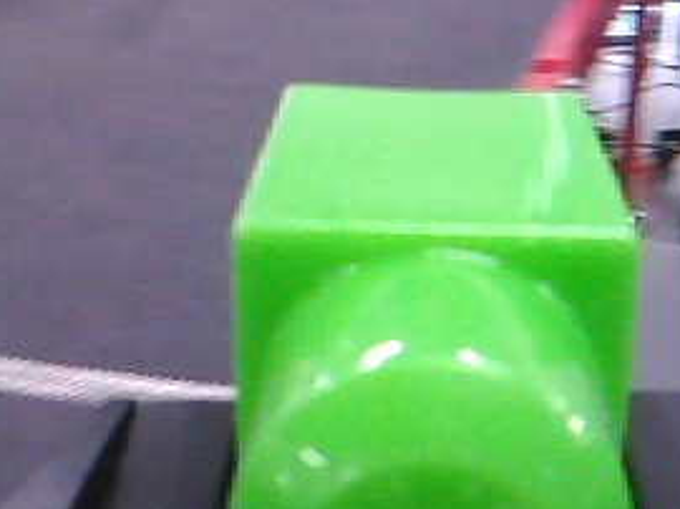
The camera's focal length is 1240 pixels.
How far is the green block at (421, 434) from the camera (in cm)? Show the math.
True size ≈ 2.9 cm
Edges: (236, 433), (626, 436)
Size in the image = √((626 − 236)² + (436 − 433)²) = 390 px
Distance = focal length × true size ÷ size in the image = 1240 × 2.9 ÷ 390 = 9.2 cm
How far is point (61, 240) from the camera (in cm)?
88.1
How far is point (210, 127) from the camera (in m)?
1.062
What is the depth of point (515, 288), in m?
0.096
